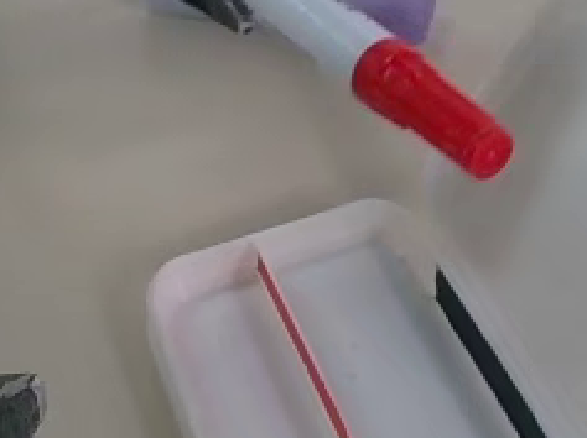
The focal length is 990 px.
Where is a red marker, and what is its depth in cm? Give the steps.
Location: (350, 43)
Endpoints: (338, 76), (375, 23)
Span in the image = √((375 − 338)² + (76 − 23)²) = 65 px
Physical span ≈ 1.6 cm
Depth = focal length × physical span / span in the image = 990 × 1.6 / 65 = 24.4 cm
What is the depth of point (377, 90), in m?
0.243
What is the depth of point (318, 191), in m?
0.319
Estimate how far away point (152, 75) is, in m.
0.353
